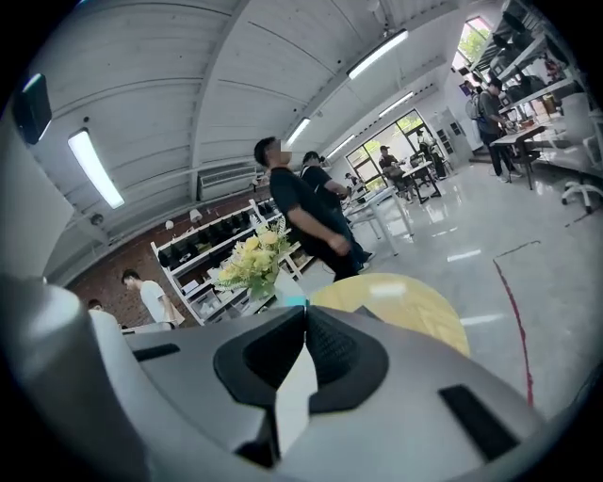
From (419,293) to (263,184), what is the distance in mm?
4068

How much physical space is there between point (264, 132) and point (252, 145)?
36.8cm

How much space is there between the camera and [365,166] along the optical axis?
14.637 ft

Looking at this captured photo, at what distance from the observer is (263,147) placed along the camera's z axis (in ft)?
2.99

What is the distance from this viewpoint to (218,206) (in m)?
2.88

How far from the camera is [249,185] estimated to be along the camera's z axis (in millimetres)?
3424

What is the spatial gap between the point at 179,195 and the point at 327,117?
3.69 meters

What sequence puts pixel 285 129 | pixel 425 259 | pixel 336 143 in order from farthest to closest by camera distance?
pixel 336 143 > pixel 285 129 > pixel 425 259

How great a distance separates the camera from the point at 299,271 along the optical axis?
295.8cm

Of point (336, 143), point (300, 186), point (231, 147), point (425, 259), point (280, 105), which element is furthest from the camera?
point (336, 143)

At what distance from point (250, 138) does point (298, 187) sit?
7.455 ft

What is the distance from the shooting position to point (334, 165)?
495.1 centimetres

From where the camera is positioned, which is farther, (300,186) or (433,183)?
(433,183)

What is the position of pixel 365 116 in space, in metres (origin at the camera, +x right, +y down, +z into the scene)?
(1.563, -3.222, 2.939)

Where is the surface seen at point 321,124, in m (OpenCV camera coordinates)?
(0.371, -2.731, 2.911)

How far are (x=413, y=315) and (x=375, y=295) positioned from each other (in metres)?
0.13

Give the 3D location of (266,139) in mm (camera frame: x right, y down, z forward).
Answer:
(-301, -725, 915)

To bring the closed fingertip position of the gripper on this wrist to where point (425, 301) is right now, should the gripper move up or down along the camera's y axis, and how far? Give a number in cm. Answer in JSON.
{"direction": "down", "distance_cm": 8.7}

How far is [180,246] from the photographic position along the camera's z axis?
5.890 ft

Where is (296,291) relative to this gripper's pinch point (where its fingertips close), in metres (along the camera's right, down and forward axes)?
(-0.018, 0.084, 0.234)

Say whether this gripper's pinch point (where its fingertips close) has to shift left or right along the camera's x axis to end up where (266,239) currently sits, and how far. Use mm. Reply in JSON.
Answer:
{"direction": "left", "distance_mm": 86}

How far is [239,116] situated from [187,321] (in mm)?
3557

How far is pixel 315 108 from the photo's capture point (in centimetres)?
206.9

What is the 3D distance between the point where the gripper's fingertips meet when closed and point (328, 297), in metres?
0.42

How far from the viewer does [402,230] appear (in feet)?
6.95

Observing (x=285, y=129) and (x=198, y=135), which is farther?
(x=285, y=129)
